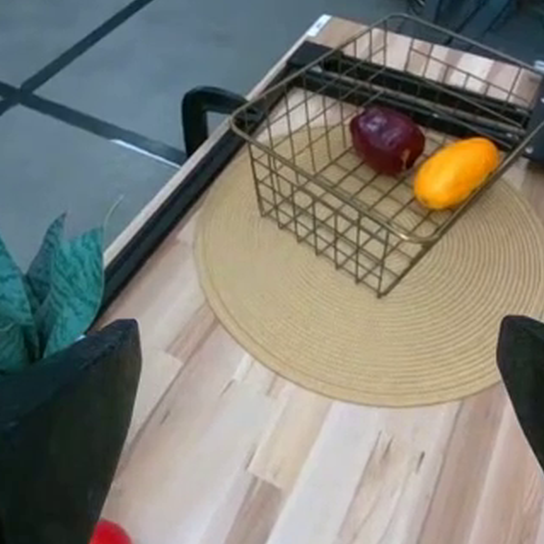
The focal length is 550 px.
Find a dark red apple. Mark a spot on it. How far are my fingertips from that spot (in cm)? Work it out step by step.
Where the fingertips would meet: at (320, 344), depth ~ 11.0 cm
Dark red apple: at (387, 137), depth ~ 60.1 cm
Forward = object depth - fingertip depth = 60.1 - 11.0 = 49.1 cm
Right of the fingertips ~ 11.9 cm
Down from the fingertips ~ -13.9 cm
Total distance = sqrt(forward**2 + right**2 + down**2) = sqrt(49.1**2 + 11.9**2 + (-13.9)**2) = 52.4 cm
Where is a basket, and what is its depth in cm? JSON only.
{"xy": [410, 69], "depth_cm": 77.2}
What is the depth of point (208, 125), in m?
0.714
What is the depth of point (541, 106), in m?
0.696
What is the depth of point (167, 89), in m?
2.261
